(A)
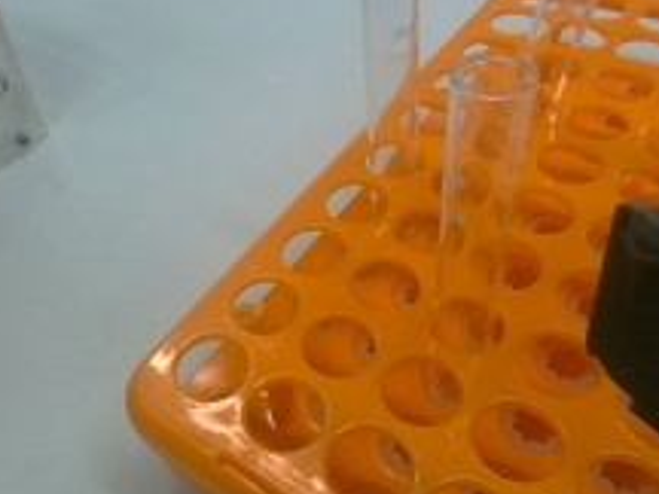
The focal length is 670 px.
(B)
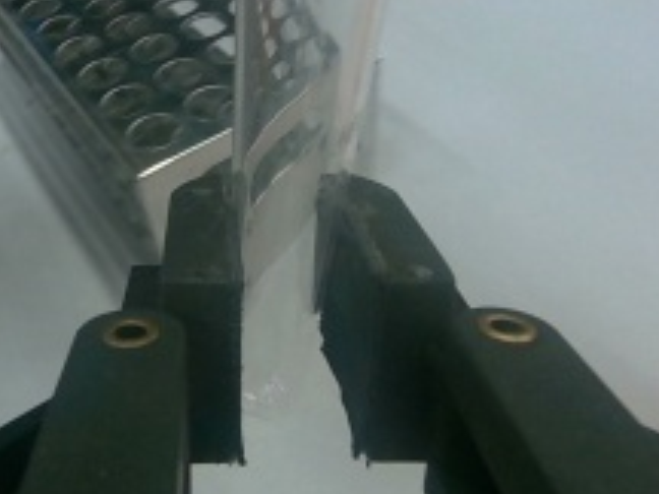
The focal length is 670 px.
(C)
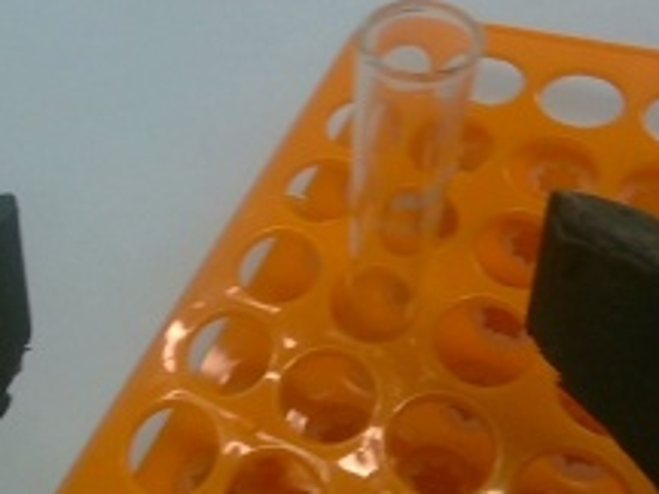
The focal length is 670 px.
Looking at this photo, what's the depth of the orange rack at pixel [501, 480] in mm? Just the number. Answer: 120
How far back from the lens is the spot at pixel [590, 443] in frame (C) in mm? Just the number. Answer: 122
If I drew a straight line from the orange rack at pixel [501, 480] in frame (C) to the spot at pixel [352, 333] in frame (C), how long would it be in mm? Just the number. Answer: 38
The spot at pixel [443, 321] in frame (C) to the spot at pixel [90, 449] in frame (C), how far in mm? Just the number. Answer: 76
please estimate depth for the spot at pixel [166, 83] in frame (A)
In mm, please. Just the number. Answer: 335
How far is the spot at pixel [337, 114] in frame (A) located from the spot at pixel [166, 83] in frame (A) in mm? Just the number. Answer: 95
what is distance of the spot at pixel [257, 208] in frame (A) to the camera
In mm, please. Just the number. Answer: 270
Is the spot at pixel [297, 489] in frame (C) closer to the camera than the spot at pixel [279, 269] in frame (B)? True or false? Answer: false
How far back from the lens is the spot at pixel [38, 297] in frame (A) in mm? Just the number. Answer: 242
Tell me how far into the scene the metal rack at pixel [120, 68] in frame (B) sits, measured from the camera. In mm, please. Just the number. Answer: 250
